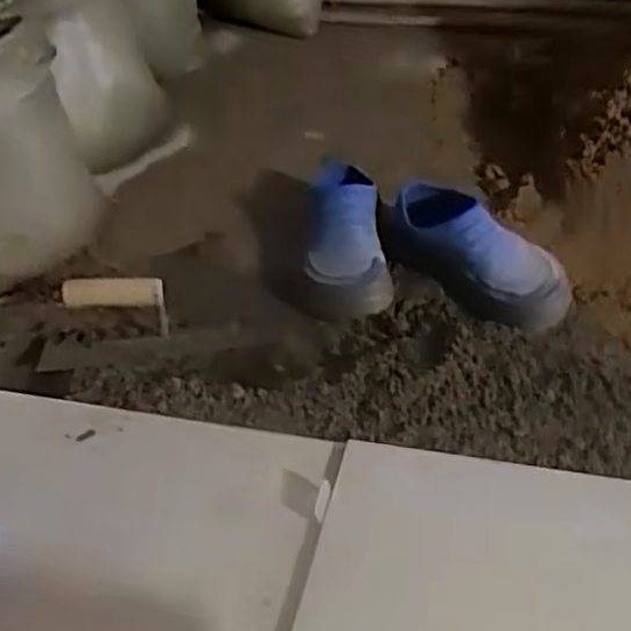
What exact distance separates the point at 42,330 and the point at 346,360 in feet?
1.229

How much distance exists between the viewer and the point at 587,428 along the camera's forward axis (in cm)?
75.6

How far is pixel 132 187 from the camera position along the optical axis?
1.260m

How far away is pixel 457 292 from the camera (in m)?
0.960

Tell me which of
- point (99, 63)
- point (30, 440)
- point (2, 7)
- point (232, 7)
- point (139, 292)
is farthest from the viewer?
point (232, 7)

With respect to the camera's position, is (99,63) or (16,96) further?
(99,63)

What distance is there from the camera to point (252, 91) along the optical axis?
1.428m

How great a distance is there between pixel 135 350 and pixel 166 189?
41.5 cm

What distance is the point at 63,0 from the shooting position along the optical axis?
1.205 meters

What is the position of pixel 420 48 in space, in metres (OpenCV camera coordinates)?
(0.187, -0.472, 1.432)

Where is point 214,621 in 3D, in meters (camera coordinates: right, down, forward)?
(-0.081, 0.244, 0.642)

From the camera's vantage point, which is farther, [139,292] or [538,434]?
[139,292]

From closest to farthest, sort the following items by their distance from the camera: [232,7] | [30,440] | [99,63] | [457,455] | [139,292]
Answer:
[457,455] → [30,440] → [139,292] → [99,63] → [232,7]

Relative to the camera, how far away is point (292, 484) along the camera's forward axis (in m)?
0.732

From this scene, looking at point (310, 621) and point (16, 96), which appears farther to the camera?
point (16, 96)

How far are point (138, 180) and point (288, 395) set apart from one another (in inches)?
23.49

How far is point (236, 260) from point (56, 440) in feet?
1.267

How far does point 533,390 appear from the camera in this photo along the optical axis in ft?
2.634

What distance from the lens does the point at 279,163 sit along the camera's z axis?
1277 millimetres

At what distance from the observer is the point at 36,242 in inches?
41.26

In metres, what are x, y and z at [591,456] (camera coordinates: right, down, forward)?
(0.254, 0.130, 0.718)

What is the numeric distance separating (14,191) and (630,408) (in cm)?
75.1

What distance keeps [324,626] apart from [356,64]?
40.53 inches
